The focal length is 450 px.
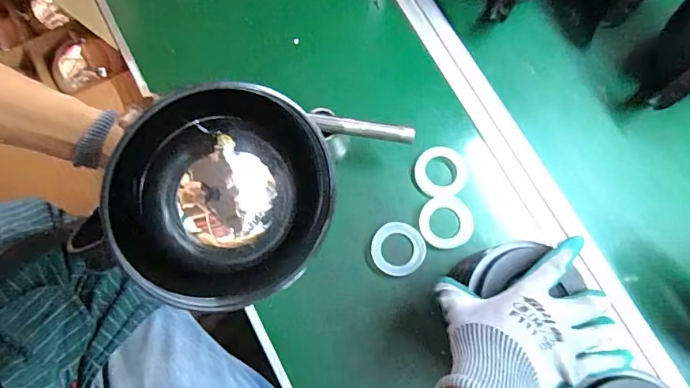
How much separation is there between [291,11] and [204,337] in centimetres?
41.6

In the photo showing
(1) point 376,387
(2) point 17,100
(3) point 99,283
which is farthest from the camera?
(1) point 376,387

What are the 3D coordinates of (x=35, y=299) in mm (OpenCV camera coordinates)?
(-262, 89, 382)

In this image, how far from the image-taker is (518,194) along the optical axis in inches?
21.03

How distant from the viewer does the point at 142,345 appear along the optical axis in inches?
15.96

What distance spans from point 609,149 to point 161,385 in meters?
0.56

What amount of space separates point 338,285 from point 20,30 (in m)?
0.59

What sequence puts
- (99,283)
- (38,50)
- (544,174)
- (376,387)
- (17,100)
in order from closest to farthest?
(17,100) → (99,283) → (376,387) → (544,174) → (38,50)

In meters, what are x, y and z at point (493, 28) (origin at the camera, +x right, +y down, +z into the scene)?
(0.189, -0.210, 0.572)

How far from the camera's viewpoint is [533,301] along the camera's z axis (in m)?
0.37

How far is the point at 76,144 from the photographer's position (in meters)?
0.39

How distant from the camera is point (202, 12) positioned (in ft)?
2.04

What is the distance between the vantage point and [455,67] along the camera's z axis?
57.7 centimetres

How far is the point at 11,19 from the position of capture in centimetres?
64.7

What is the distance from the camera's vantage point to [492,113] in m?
0.56

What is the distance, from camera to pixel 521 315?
35.8 centimetres

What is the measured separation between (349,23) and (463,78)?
0.17m

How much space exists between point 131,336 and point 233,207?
212mm

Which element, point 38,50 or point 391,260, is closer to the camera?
point 391,260

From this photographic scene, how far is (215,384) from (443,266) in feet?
0.86

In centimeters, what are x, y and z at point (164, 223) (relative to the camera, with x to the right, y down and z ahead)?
(-10.9, 1.8, 27.2)

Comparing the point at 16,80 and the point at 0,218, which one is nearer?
the point at 16,80

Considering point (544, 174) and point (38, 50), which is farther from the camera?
point (38, 50)
